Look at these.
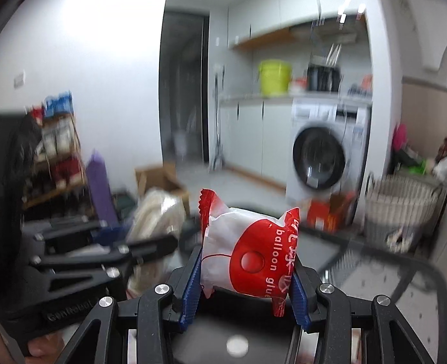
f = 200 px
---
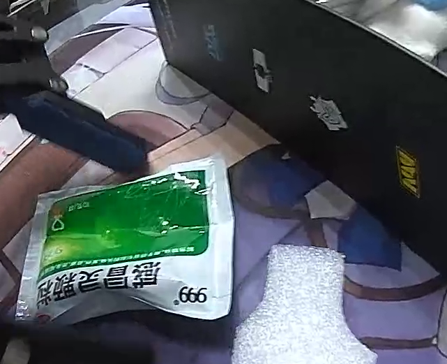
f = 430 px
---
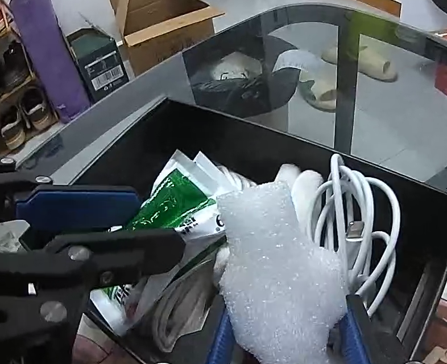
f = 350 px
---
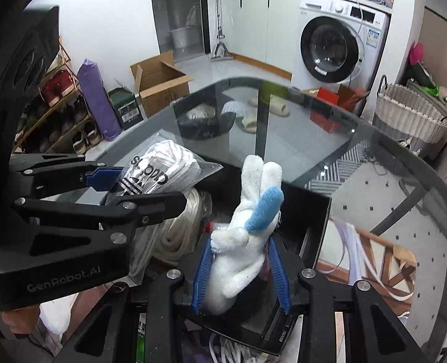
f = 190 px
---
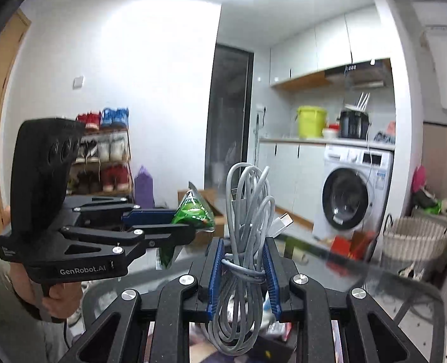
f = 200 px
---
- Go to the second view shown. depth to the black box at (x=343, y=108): 0.4 ft
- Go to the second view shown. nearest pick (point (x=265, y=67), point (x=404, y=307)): point (x=404, y=307)
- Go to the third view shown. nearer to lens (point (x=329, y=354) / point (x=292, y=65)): point (x=329, y=354)
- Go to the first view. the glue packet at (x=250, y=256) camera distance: 0.3 ft
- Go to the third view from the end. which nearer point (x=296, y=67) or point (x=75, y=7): point (x=296, y=67)
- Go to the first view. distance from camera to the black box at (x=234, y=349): 0.6 ft
